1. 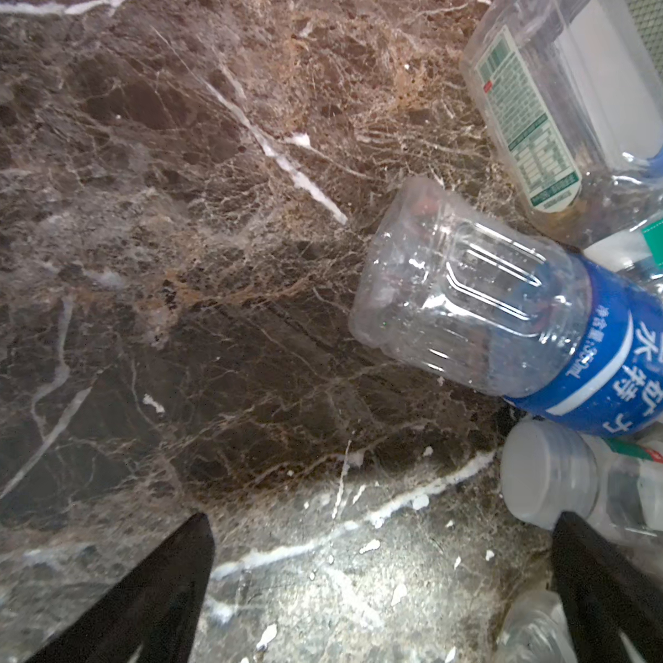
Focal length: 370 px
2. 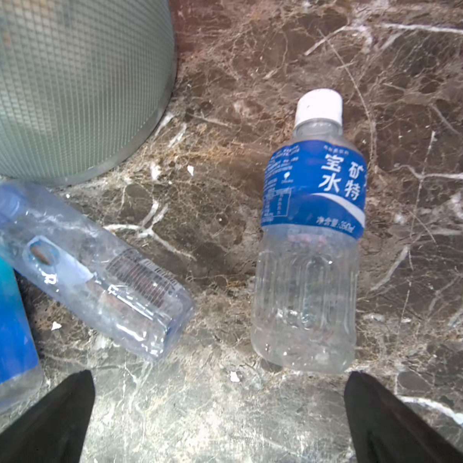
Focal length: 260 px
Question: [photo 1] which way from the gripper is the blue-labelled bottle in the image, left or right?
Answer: Right.

